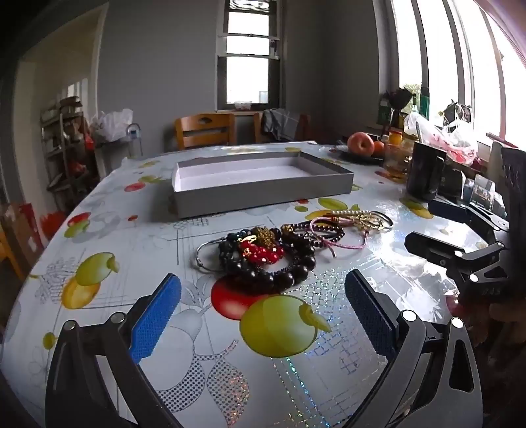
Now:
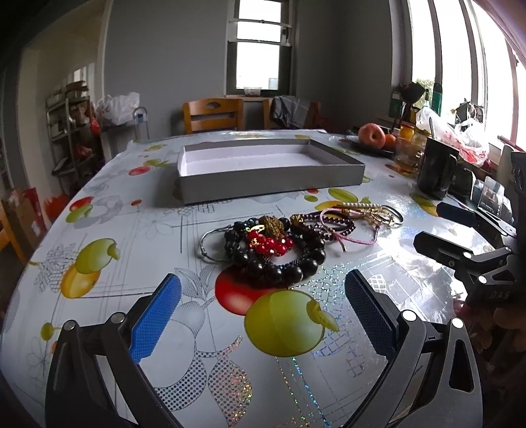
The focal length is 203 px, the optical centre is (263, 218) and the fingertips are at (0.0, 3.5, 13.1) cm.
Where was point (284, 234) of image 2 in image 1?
[275, 243]
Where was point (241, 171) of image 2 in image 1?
[233, 185]
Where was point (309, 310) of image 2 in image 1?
[301, 313]
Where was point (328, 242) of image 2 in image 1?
[318, 249]
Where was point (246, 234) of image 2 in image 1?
[239, 244]
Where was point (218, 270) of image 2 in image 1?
[213, 279]
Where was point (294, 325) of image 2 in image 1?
[287, 327]
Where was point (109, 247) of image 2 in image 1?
[109, 260]
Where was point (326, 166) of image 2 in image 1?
[316, 176]
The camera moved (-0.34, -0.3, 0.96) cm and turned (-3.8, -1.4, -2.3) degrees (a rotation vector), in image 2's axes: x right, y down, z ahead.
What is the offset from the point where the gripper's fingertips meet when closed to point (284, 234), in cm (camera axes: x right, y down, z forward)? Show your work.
Match in image 1: (275, 243)
Lens distortion: small
With the camera's turn undone = (275, 243) rotated by (3.8, 1.4, 2.3) degrees = (279, 230)
Shift in x = 279 - 284 = -5 px, too small to triangulate
Depth ≈ 18.8 cm
Right of the camera = (x - centre x) * depth / focal length = (284 - 263) * 18.8 / 203 = 1.9 cm
Down from the camera = (y - centre y) * depth / focal length = (234 - 218) * 18.8 / 203 = 1.5 cm
From the fingertips = (right, down, depth) - fingertips = (1.9, 1.5, 18.8) - (0.0, 3.5, 13.1) = (1.9, -2.0, 5.7) cm
Between the fingers? no
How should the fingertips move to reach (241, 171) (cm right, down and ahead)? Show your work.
Match in image 1: (233, 185)
Lens distortion: small
With the camera's turn undone = (233, 185) rotated by (3.8, 1.4, 2.3) degrees = (239, 170)
Shift in x = 239 - 241 = -2 px, too small to triangulate
Depth ≈ 24.1 cm
Right of the camera = (x - centre x) * depth / focal length = (241 - 263) * 24.1 / 203 = -2.6 cm
Down from the camera = (y - centre y) * depth / focal length = (171 - 218) * 24.1 / 203 = -5.6 cm
From the fingertips = (right, down, depth) - fingertips = (-2.6, -5.6, 24.1) - (0.0, 3.5, 13.1) = (-2.6, -9.1, 11.0) cm
Between the fingers? no
